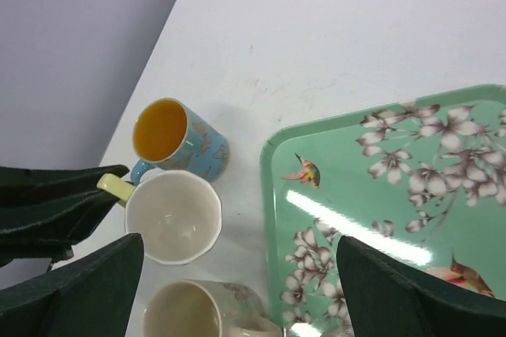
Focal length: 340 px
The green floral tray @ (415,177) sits thirty-nine centimetres from the camera.
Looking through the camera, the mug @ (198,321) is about forty centimetres away.
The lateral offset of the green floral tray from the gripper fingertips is twenty centimetres right.
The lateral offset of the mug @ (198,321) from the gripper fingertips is five centimetres left.
